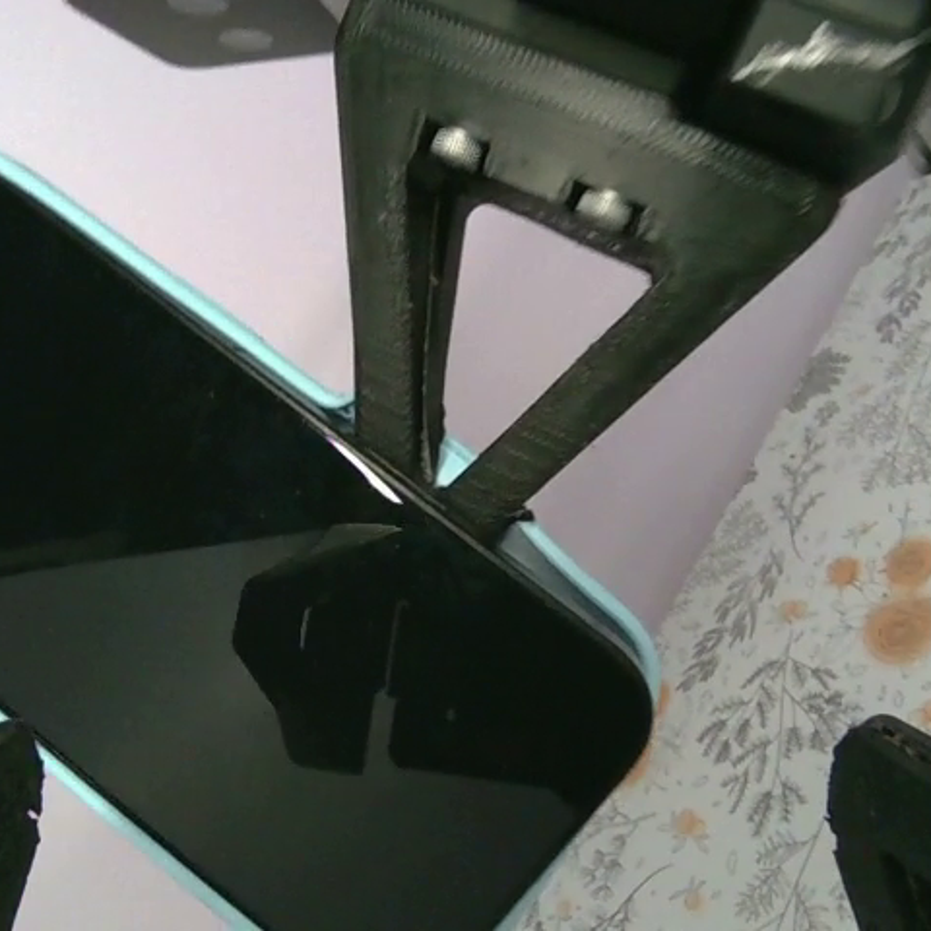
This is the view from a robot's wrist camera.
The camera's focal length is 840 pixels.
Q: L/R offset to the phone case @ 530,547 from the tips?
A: 0.6 inches right
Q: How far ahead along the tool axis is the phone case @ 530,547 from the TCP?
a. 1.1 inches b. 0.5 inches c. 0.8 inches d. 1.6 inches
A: d.
